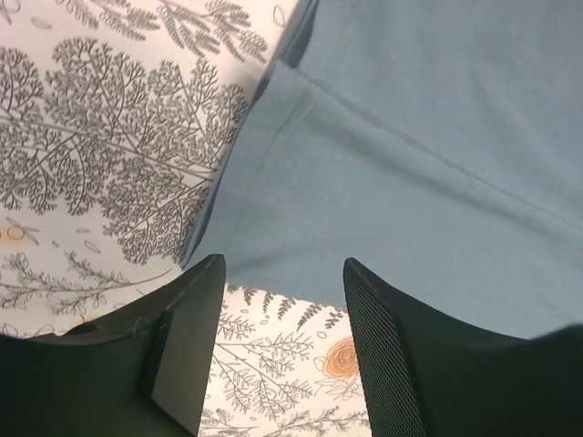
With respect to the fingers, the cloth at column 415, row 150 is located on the right.
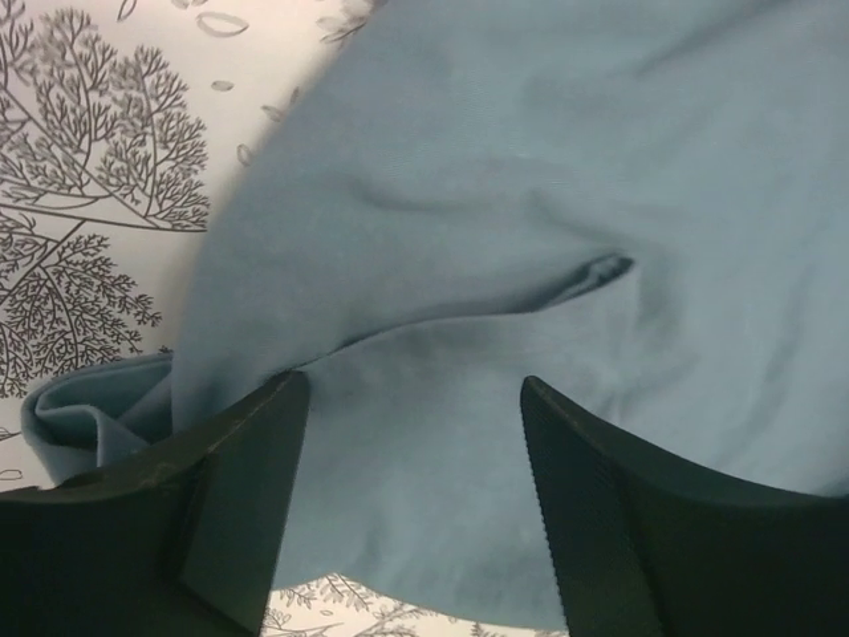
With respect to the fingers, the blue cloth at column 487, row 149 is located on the right.
